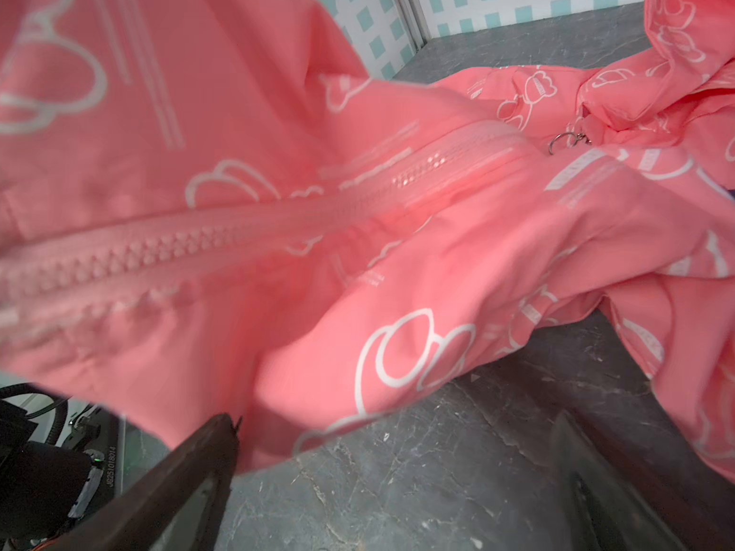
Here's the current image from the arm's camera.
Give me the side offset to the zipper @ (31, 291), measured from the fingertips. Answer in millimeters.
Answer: Best guess: 86 mm to the left.
